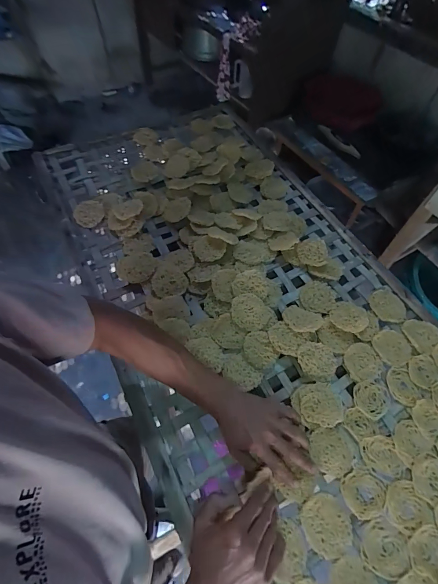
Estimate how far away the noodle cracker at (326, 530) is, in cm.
45.0
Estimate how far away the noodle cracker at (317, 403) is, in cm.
53.1
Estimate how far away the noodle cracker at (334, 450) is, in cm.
50.1
